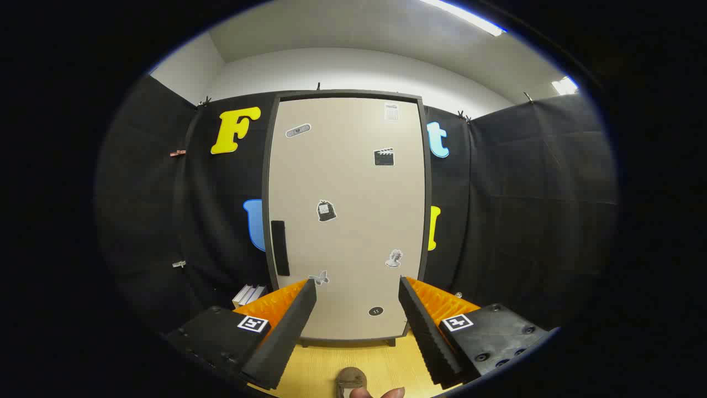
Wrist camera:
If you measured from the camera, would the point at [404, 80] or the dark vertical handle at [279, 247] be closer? The dark vertical handle at [279, 247]
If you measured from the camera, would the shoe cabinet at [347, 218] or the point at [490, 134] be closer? The shoe cabinet at [347, 218]
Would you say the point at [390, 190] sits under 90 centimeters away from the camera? Yes
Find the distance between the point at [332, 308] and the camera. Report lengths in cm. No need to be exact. About 35 centimeters
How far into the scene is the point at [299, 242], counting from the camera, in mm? About 339 millimeters
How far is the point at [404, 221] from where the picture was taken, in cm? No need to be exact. About 35 centimeters
